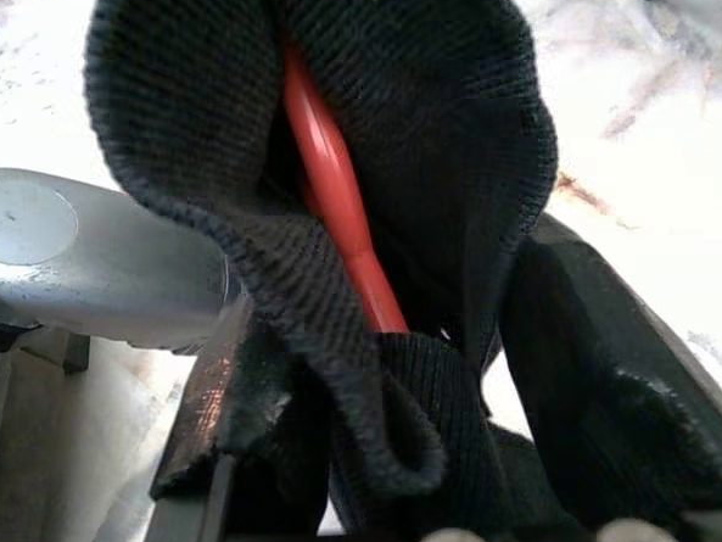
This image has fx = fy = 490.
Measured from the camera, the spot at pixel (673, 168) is 93.0 centimetres away.
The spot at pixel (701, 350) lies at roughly 78.2 centimetres from the camera.
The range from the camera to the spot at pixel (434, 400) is 6.8 centimetres.
